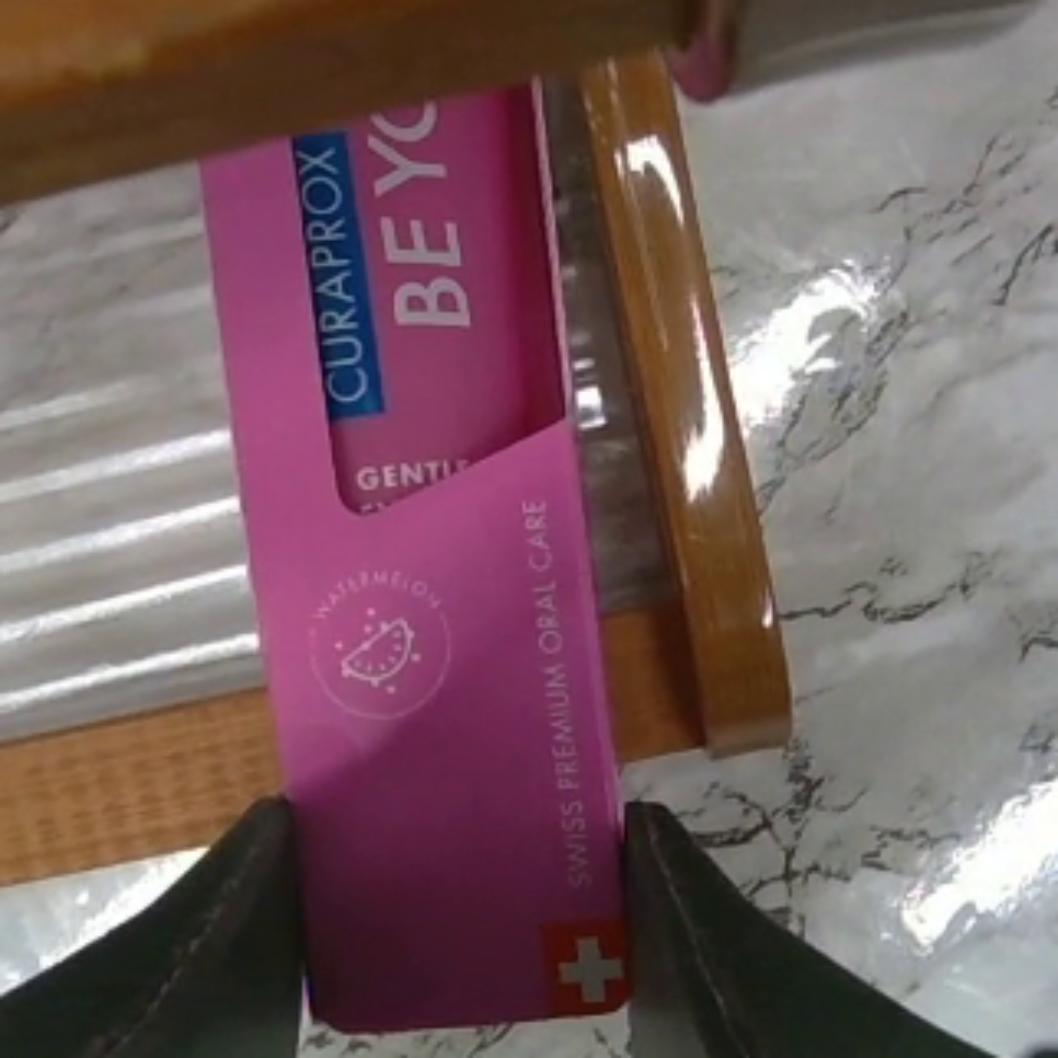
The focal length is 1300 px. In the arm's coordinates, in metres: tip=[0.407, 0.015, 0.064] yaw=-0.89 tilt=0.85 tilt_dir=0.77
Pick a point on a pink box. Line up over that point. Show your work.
Pink box: at (386, 248)
Spot straight below the gripper: (468, 838)
Error right in the image ~ -0.008 m
Error up in the image ~ 0.065 m
Image right, in the arm's axes = (cos(yaw), sin(yaw)) = (cos(-0.89), sin(-0.89)) = (0.629, -0.777)
Image up, in the arm's axes = (-sin(yaw), cos(yaw)) = (0.777, 0.629)
Move = error right * image right + error up * image up = -0.008 * (0.629, -0.777) + 0.065 * (0.777, 0.629) = (0.045, 0.047) m
Goal = tip + move = (0.407, 0.015) + (0.045, 0.047) = (0.452, 0.062) m
Length of the move = sqrt(0.045**2 + 0.047**2) = 0.065 m
Lined up already (within 0.02 m)? 0.065 >= 0.02, so no
